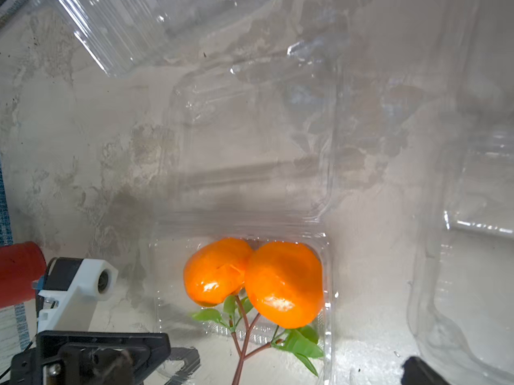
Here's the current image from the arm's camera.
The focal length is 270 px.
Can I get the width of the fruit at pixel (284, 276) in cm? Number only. 5.8
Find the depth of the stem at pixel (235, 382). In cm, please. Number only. 29.1
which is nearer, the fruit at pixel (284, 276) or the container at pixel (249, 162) fruit
